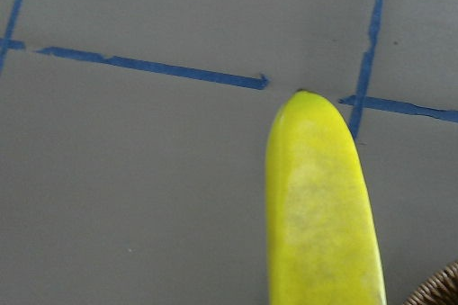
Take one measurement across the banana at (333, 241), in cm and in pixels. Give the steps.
Physical size ≈ 3.4 cm
Opposite edges: (268, 243), (376, 240)
Size in pixels = √((376 − 268)² + (243 − 240)²) = 108 px
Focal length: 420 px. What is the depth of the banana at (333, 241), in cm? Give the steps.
Depth = focal length × physical size / size in pixels = 420 × 3.4 / 108 = 13.2 cm
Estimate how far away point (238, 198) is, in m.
0.383
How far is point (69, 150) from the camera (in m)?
0.427
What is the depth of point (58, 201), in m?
0.422
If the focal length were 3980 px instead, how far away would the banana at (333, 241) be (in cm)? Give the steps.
Depth = focal length × physical size / size in pixels = 3980 × 3.4 / 108 = 125.3 cm
